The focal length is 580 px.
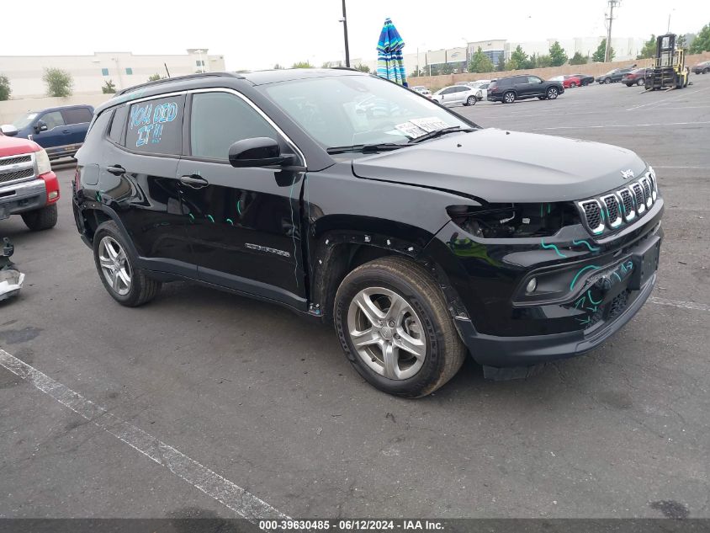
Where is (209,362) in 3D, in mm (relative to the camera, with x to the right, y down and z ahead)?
(-1038, 682, 4098)

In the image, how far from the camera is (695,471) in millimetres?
2589

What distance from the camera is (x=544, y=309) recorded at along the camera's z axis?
279 centimetres

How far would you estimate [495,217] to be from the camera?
283 cm

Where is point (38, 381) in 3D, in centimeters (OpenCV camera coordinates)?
(-221, 80, 402)

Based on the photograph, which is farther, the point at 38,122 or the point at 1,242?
the point at 38,122

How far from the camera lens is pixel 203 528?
2.53m

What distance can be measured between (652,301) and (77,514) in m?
4.03

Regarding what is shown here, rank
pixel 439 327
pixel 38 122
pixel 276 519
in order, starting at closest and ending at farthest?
pixel 276 519
pixel 439 327
pixel 38 122

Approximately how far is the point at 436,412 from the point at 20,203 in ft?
23.7

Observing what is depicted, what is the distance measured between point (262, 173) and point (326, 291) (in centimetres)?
87

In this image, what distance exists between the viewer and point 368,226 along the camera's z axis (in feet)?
10.4

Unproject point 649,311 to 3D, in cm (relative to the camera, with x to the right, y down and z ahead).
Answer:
(215, 33, 422)

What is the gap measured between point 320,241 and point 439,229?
2.77 feet

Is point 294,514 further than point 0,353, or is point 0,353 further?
point 0,353

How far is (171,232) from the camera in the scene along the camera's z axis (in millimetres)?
4446

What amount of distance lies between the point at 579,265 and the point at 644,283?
781 mm

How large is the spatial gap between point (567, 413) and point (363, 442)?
1.12 metres

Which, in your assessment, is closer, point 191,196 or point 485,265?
point 485,265

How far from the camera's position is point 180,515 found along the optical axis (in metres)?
2.62

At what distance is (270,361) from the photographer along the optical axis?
13.2 feet

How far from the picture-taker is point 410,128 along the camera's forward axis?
3.92m

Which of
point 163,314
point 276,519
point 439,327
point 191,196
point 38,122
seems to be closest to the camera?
point 276,519
